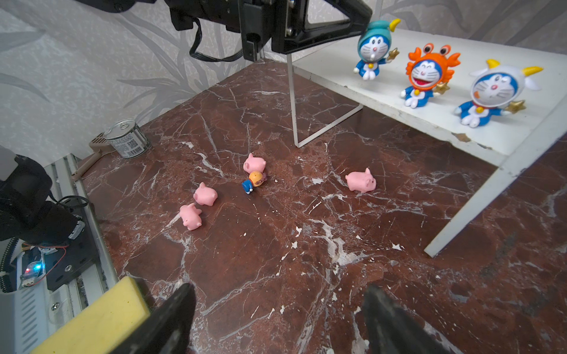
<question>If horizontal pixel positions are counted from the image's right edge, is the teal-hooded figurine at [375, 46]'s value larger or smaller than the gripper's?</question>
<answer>smaller</answer>
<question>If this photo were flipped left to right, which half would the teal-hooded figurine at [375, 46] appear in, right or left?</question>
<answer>left</answer>
